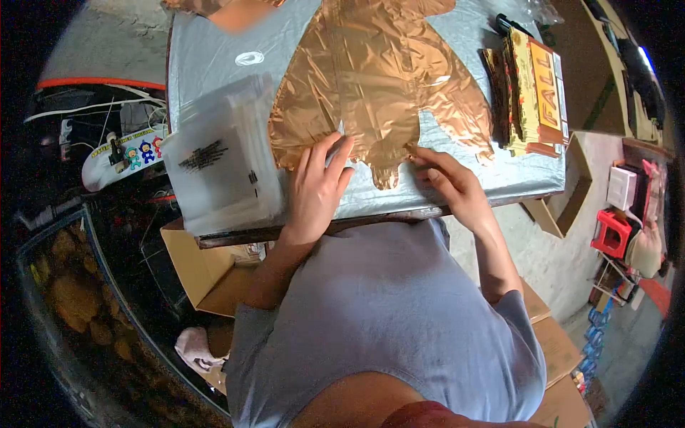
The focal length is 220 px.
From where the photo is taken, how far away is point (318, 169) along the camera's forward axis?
0.944 feet

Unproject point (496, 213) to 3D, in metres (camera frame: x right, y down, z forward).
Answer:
(0.842, 0.008, 1.042)

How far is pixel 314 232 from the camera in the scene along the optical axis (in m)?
0.310

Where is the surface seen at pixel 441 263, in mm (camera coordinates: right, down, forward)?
(113, 63, 244)

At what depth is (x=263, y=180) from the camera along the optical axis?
34.2cm

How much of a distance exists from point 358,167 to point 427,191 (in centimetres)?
12.4

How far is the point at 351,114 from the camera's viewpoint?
0.329 m

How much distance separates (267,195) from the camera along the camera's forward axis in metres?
0.351

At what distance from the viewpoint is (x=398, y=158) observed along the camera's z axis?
34.6 cm

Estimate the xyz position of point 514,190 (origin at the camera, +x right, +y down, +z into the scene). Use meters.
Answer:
(0.328, -0.043, 0.339)

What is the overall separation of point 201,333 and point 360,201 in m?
0.824

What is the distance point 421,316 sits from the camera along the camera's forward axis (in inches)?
7.65

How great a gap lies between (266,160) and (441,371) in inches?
14.62

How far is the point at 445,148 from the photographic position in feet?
1.104

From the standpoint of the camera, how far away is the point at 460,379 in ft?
0.444

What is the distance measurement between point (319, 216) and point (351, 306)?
130 mm
